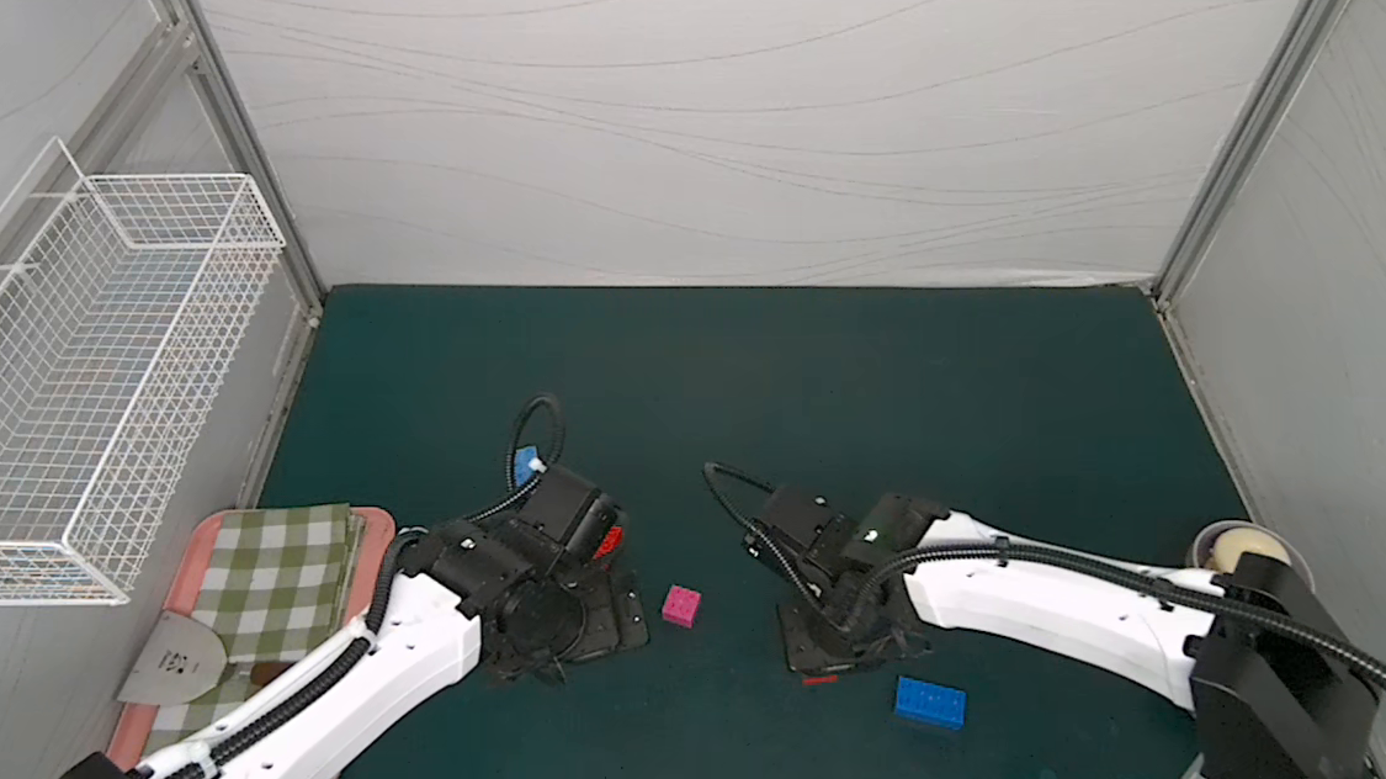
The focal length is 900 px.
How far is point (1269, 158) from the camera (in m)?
1.081
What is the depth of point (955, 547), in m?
0.587
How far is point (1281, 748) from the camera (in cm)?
44.4
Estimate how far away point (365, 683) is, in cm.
49.3
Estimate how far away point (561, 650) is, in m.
0.704
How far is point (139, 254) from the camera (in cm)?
82.0
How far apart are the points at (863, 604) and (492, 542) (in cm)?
24.9
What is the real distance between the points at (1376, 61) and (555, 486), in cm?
92.0
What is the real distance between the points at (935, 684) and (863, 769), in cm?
11.1
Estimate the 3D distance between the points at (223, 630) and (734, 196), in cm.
75.8
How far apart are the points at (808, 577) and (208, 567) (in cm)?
67.6
